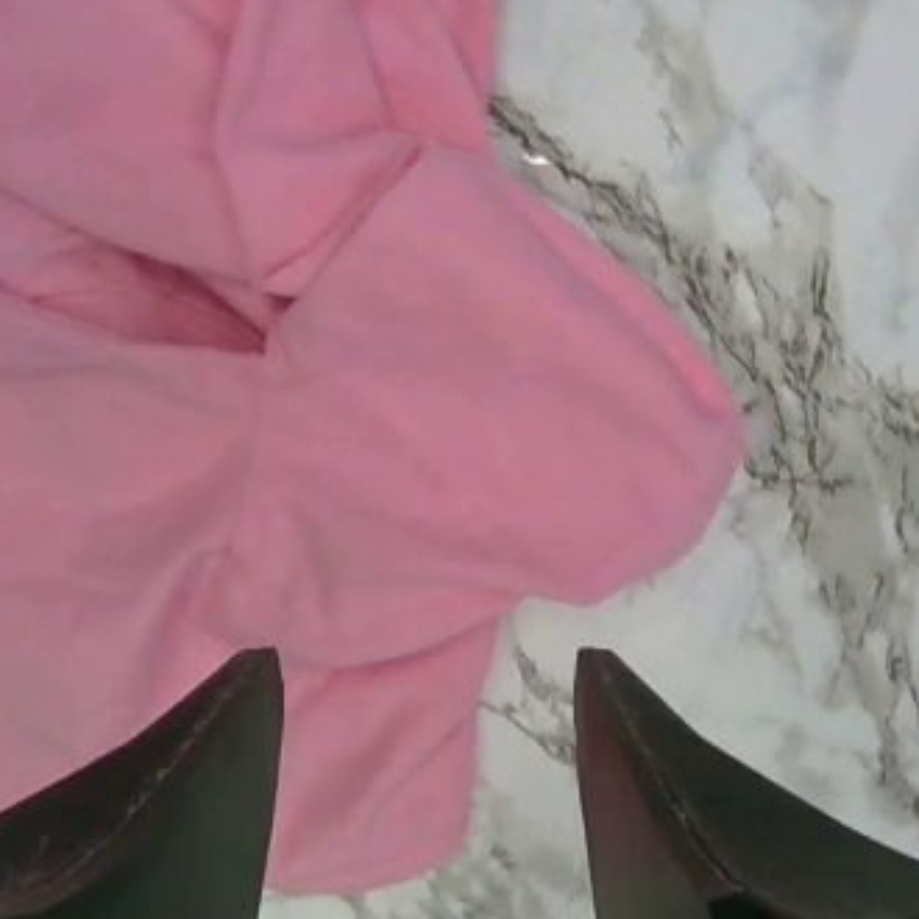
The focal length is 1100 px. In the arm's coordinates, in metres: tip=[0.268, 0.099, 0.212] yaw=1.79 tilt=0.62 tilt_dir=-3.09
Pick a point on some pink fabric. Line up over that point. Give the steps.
Pink fabric: pixel (243, 368)
Spot straight below the gripper: (376, 445)
Error right in the picture ≈ -0.035 m
Error up in the picture ≈ 0.021 m
Picture right, in the arm's axes = (cos(yaw), sin(yaw)) = (cos(1.79), sin(1.79)) = (-0.217, 0.976)
Picture up, in the arm's axes = (-sin(yaw), cos(yaw)) = (-0.976, -0.217)
Move = error right * picture right + error up * picture up = -0.035 * (-0.217, 0.976) + 0.021 * (-0.976, -0.217) = (-0.013, -0.039) m
Goal = tip + move = (0.268, 0.099) + (-0.013, -0.039) = (0.255, 0.060) m
Distance to move = sqrt((-0.013)^2 + (-0.039)^2) = 0.041 m
Lined up already (within 0.02 m)? 0.041 >= 0.02, so no
